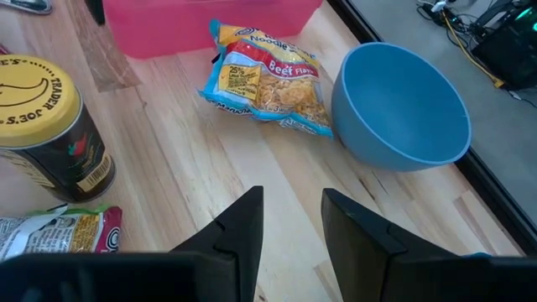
Q1. From the camera's view, which side of the yellow lid at pixel (39, 99) faces away from the packet at pixel (263, 86), right or left, so a sideways reach there won't hit the packet at pixel (263, 86)?
A1. left

Q2. If the yellow lid at pixel (39, 99) and the packet at pixel (263, 86) traded places, would the packet at pixel (263, 86) end up to the right or left of the yellow lid at pixel (39, 99)?
A2. left

Q3. Would the camera flash's light be weaker by the time it reached the packet at pixel (263, 86) than at the yellow lid at pixel (39, 99)?
A3. yes

